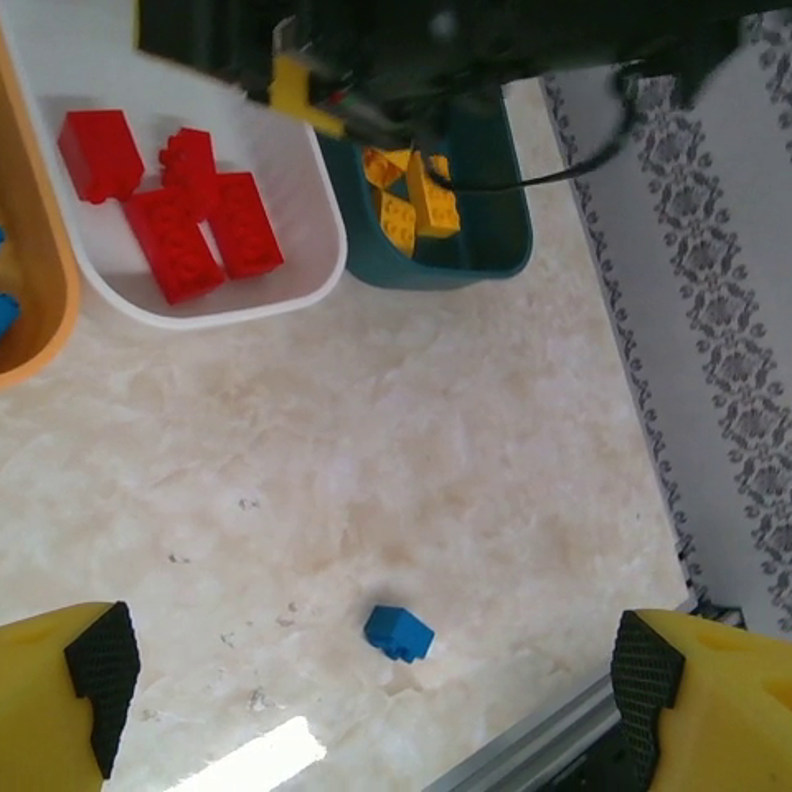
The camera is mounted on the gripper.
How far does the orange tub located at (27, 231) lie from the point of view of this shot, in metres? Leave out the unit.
0.322
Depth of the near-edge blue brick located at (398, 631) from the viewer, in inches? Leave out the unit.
16.0
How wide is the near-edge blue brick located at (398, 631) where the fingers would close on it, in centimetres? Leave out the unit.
4.3
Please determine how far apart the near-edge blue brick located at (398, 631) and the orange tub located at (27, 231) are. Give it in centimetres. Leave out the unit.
30.9
